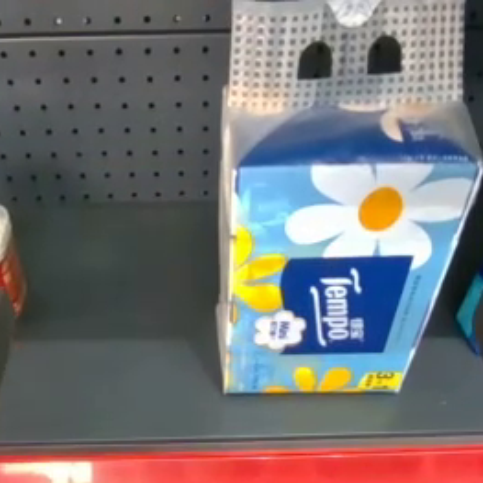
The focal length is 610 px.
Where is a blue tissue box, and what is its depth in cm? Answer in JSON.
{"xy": [349, 182], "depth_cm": 32.5}
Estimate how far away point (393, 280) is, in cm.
37.4
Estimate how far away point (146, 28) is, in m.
0.50
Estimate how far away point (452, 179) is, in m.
0.33
